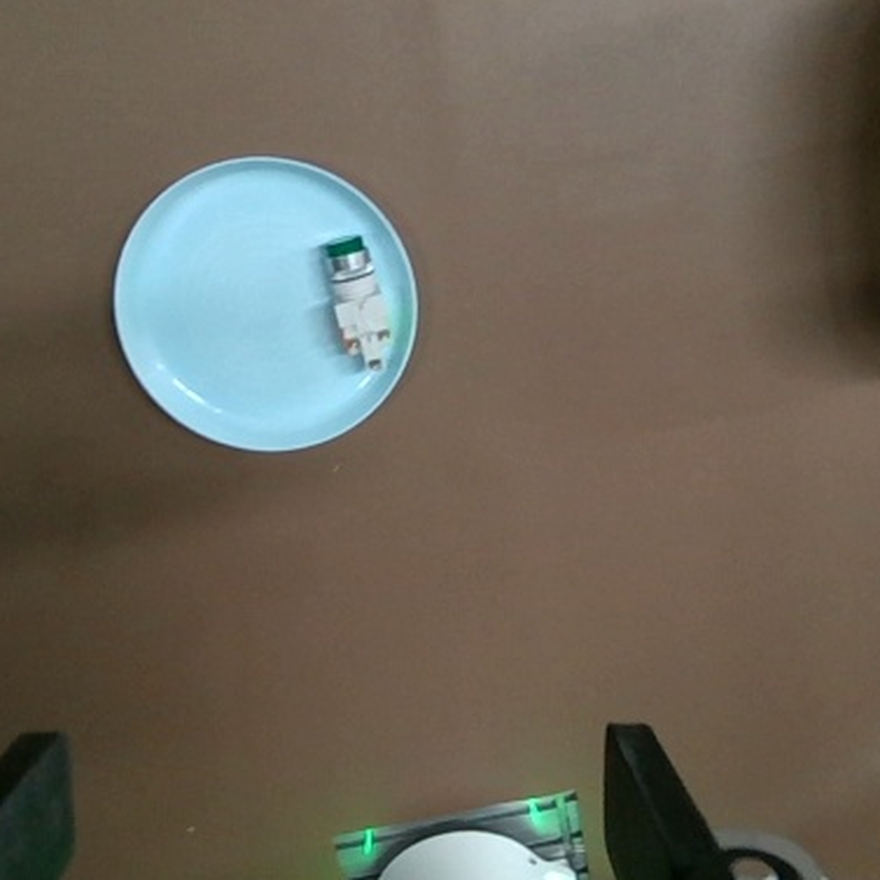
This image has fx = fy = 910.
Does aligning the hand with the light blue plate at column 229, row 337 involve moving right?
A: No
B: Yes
A
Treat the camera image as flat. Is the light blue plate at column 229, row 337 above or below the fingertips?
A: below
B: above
B
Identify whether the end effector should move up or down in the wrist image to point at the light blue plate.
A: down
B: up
B
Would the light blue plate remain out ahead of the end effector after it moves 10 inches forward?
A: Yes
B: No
A
